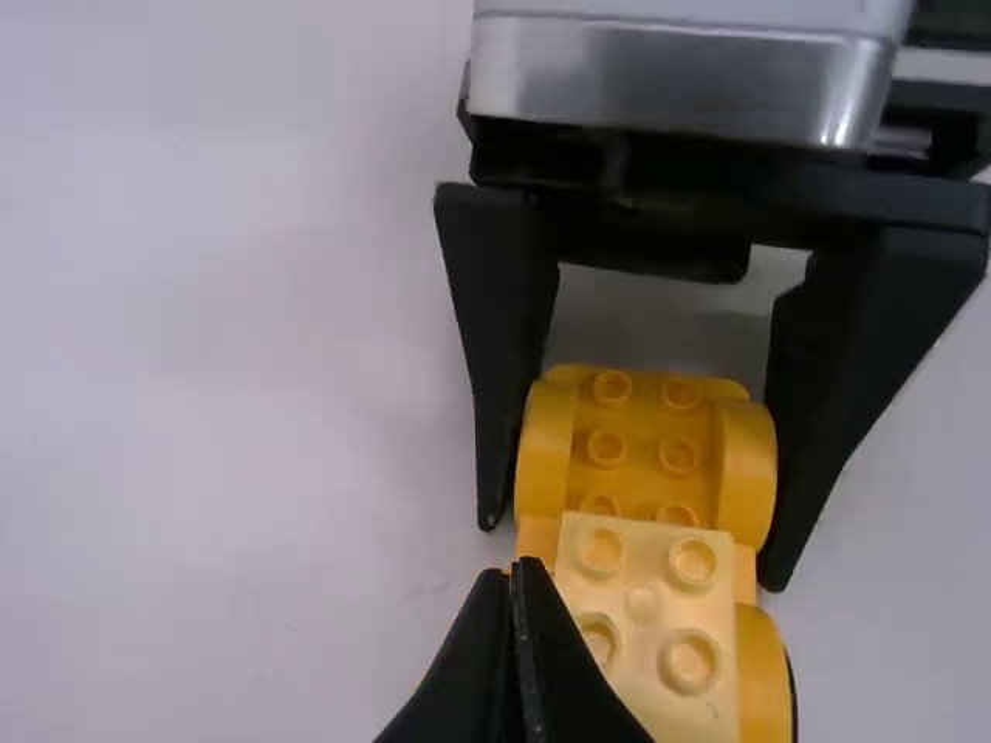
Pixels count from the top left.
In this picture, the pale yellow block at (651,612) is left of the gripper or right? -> Right, as far as I can tell.
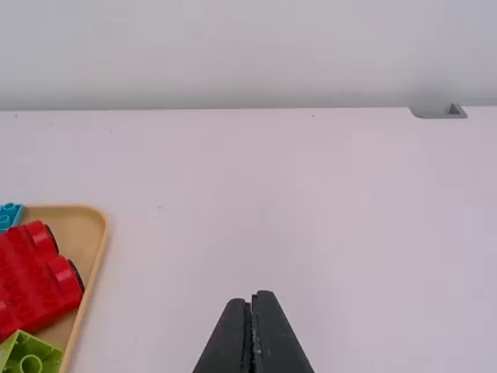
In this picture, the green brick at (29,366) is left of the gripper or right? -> Left, as far as I can tell.
